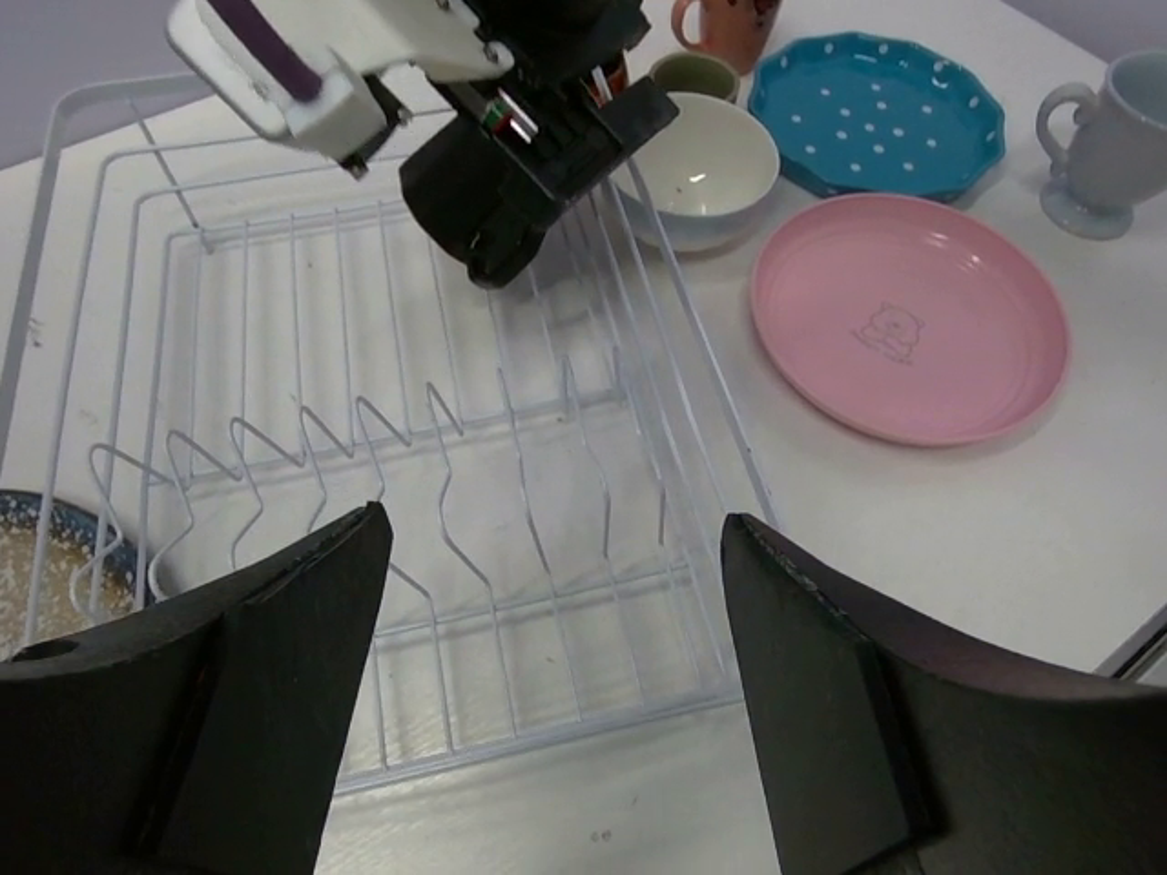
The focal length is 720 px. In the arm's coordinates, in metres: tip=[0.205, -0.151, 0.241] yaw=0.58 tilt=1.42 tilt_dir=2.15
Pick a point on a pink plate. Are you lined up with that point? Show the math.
Pink plate: pixel (901, 314)
Going straight down, the gripper lands at: (557, 721)
Offset right in the picture: about 0.220 m
Offset up in the picture: about 0.257 m
Picture right, in the arm's axes = (cos(yaw), sin(yaw)) = (cos(0.58), sin(0.58)) = (0.836, 0.548)
Picture up, in the arm's axes = (-sin(yaw), cos(yaw)) = (-0.548, 0.836)
Move = offset right * picture right + offset up * picture up = 0.220 * (0.836, 0.548) + 0.257 * (-0.548, 0.836) = (0.043, 0.335) m
Goal = tip + move = (0.205, -0.151) + (0.043, 0.335) = (0.248, 0.184) m
Length of the move = sqrt(0.043^2 + 0.335^2) = 0.338 m
Lined up (within 0.02 m)? 0.338 >= 0.02, so no
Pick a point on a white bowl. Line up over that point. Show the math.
White bowl: pixel (712, 164)
Going straight down, the gripper lands at: (557, 721)
Offset right in the picture: about 0.097 m
Offset up in the picture: about 0.368 m
Picture right, in the arm's axes = (cos(yaw), sin(yaw)) = (cos(0.58), sin(0.58)) = (0.836, 0.548)
Picture up, in the arm's axes = (-sin(yaw), cos(yaw)) = (-0.548, 0.836)
Move = offset right * picture right + offset up * picture up = 0.097 * (0.836, 0.548) + 0.368 * (-0.548, 0.836) = (-0.121, 0.361) m
Goal = tip + move = (0.205, -0.151) + (-0.121, 0.361) = (0.084, 0.210) m
Length of the move = sqrt((-0.121)^2 + 0.361^2) = 0.381 m
Lined up already (within 0.02 m)? 0.381 >= 0.02, so no
